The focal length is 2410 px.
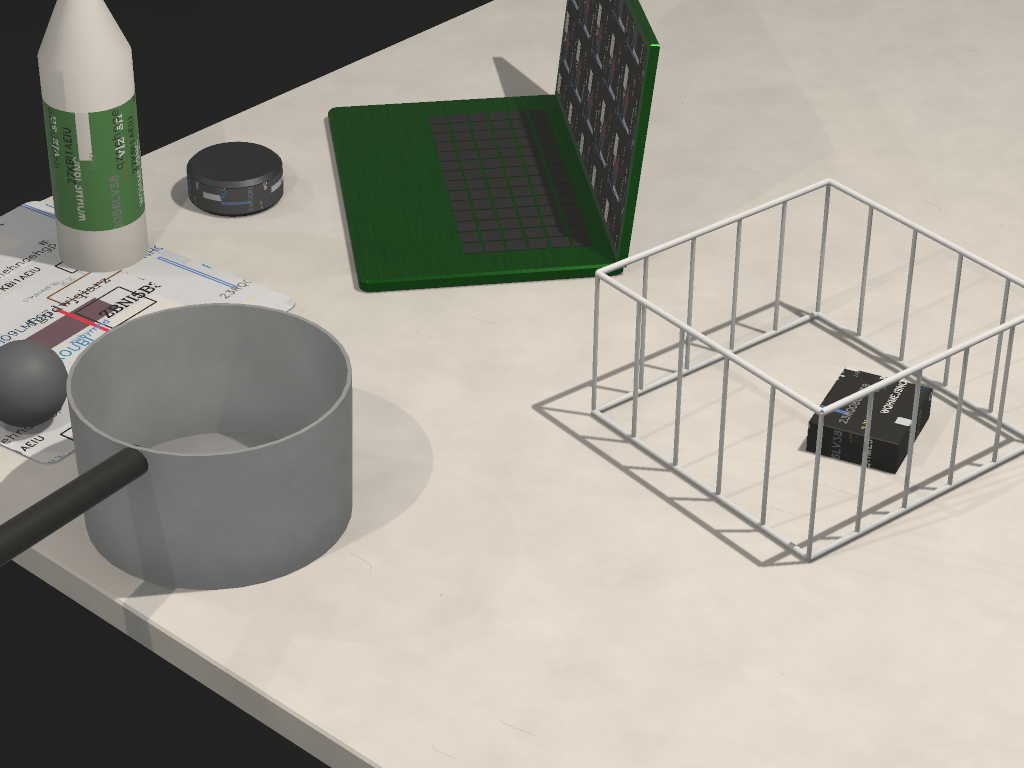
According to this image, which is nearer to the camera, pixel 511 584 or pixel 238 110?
pixel 511 584

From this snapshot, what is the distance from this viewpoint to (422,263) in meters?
2.037

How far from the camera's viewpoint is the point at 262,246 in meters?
2.084

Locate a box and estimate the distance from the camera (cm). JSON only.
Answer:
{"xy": [884, 421], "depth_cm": 181.0}

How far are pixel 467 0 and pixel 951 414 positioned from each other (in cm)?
249.3

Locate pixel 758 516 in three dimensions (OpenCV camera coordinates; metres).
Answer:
(0.179, 0.096, 1.754)

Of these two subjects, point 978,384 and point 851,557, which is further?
point 978,384

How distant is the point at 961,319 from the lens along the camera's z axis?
1.988 meters

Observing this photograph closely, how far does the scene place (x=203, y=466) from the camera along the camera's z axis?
161.7 cm

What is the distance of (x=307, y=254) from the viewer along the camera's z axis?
2.073 metres

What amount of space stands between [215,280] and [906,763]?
2.562 ft

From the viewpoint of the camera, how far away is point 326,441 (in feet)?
5.457

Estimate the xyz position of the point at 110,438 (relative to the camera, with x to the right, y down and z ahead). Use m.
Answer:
(-0.271, 0.037, 1.628)

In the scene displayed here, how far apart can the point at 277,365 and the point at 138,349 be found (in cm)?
10.3

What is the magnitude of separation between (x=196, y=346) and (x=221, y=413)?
0.062 meters

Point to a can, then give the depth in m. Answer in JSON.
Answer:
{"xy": [235, 179], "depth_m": 2.113}

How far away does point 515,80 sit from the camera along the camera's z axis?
2.365 m

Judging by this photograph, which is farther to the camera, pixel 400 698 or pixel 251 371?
pixel 251 371

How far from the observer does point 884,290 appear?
202.7cm
